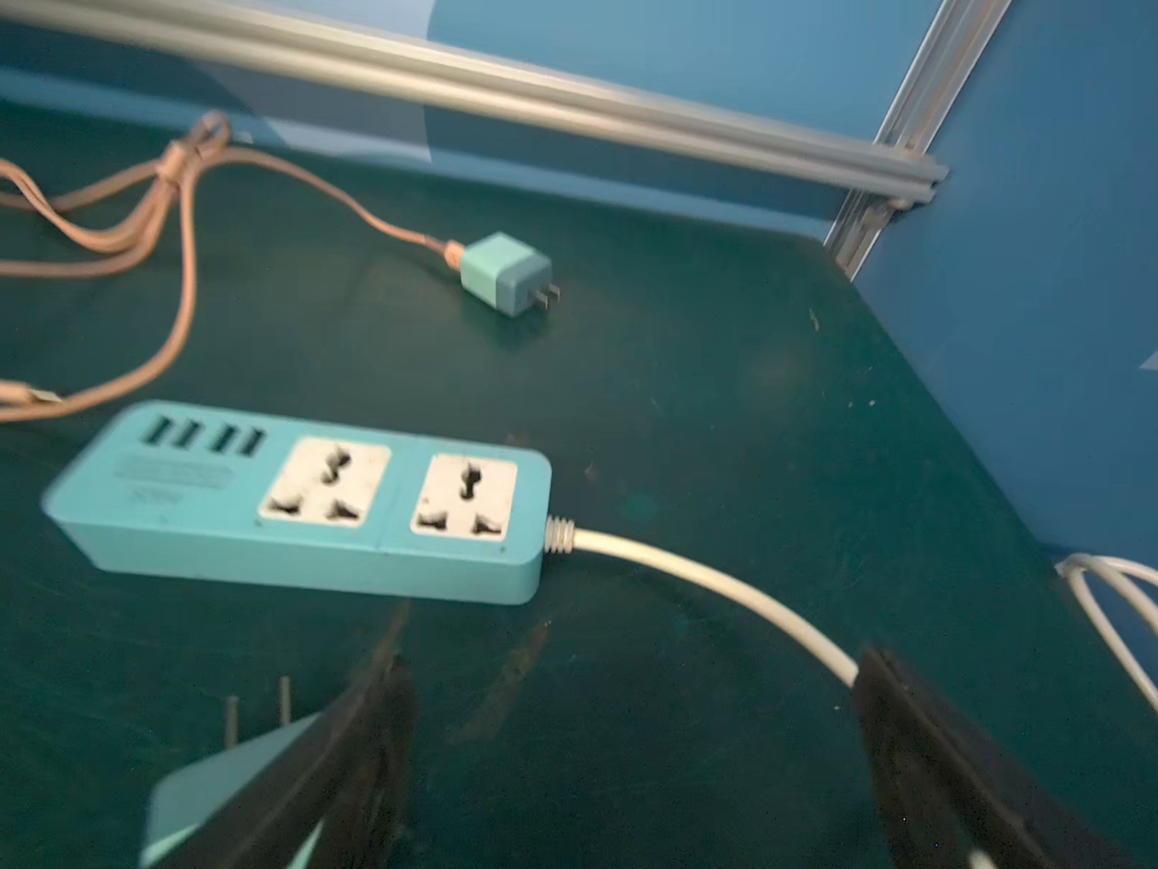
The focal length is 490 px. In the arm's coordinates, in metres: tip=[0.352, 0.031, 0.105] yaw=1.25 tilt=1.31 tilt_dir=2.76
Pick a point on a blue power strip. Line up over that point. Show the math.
Blue power strip: pixel (303, 503)
Where the gripper would land: (563, 807)
Error right in the picture ≈ -0.107 m
Error up in the picture ≈ 0.072 m
Picture right, in the arm's axes = (cos(yaw), sin(yaw)) = (cos(1.25), sin(1.25)) = (0.315, 0.949)
Picture up, in the arm's axes = (-sin(yaw), cos(yaw)) = (-0.949, 0.315)
Move = error right × picture right + error up × picture up = -0.107 × (0.315, 0.949) + 0.072 × (-0.949, 0.315) = (-0.102, -0.079) m
New position = tip + move = (0.352, 0.031) + (-0.102, -0.079) = (0.250, -0.048) m
Distance to move = √((-0.102)² + (-0.079)²) = 0.129 m
Lined up already (within 0.02 m)? 0.129 ≥ 0.02, so no
